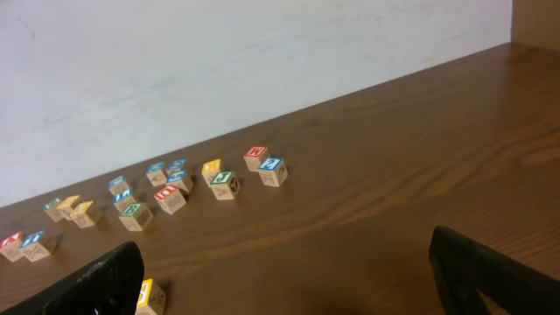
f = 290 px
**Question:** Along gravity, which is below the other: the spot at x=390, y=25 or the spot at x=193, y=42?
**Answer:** It's the spot at x=390, y=25.

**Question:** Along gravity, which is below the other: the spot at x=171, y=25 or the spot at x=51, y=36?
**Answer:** The spot at x=171, y=25 is lower.

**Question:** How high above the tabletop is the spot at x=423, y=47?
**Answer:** Its height is 0.05 m.

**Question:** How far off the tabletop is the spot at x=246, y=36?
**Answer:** Its height is 0.18 m.

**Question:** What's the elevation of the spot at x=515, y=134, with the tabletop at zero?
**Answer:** Its height is 0.00 m.

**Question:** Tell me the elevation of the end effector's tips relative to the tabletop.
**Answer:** The drop is 0.17 m.

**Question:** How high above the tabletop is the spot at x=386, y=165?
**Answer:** Its height is 0.00 m.

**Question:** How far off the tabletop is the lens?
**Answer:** The camera is at 0.24 m.

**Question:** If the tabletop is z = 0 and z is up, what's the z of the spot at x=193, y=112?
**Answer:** Its height is 0.07 m.

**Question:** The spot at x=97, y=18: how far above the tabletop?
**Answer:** Its height is 0.28 m.

